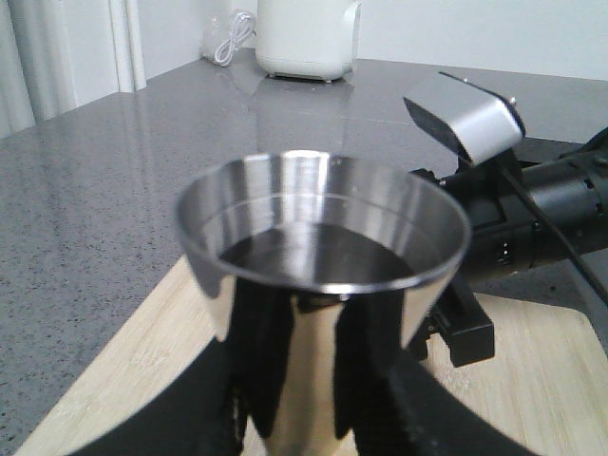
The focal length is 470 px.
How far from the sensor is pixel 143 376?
0.784 ft

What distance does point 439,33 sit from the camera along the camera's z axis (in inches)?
47.63

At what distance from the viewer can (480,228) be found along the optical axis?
0.24 meters

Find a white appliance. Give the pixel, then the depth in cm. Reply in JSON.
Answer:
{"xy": [309, 39], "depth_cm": 91.6}

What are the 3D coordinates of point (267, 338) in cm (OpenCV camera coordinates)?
(-0.5, 1.8, 6.6)

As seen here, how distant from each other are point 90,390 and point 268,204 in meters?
0.18

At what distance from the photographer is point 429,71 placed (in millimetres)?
1163

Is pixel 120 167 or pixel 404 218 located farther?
pixel 120 167

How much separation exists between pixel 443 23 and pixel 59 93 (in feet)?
3.03

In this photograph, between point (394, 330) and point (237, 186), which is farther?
point (237, 186)

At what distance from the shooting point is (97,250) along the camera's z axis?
37.2 cm

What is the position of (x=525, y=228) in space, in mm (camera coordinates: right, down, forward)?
(113, 10, 241)

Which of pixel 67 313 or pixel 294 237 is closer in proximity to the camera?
pixel 294 237

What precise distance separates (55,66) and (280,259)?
700mm

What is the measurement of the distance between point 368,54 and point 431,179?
3.532ft

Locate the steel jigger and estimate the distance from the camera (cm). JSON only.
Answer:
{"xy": [323, 286], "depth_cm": 5.7}

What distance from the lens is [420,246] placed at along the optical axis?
9.4 centimetres

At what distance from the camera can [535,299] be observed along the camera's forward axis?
1.145 ft

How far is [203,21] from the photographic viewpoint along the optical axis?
42.50 inches
